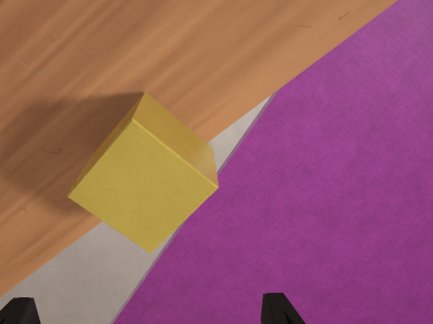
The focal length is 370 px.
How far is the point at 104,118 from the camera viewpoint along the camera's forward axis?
143 mm

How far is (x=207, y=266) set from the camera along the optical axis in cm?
101.2

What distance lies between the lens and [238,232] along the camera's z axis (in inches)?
38.30

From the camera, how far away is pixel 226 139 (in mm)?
150

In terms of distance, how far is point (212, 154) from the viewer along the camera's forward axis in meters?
0.143

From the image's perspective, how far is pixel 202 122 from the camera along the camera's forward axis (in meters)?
0.146

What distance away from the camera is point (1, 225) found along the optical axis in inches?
6.29

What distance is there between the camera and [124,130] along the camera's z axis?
0.109m

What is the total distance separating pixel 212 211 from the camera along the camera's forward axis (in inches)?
37.09

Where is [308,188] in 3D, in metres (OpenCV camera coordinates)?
(0.226, 0.065, 0.931)
